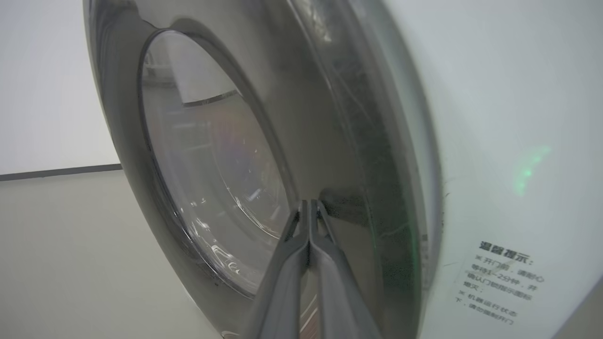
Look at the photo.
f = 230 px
(1) Along the optical axis, what's the offset from the point at (522, 76) to the point at (464, 221)? Give it in metres. Number only.
Solution: 0.032
(2) Depth reading at the point at (123, 315)? Give it in metres. Number only.
Solution: 0.591
(3) Estimate the real-world distance between the point at (530, 218) and the point at (518, 213). Give it in metres. Number only.
Solution: 0.004
(4) I need to know: is the point at (530, 218) over 0.05 metres from the camera? Answer yes or no.
Solution: yes
(5) Quick one: depth of the point at (503, 59)? Give it in metres. Number only.
Solution: 0.079
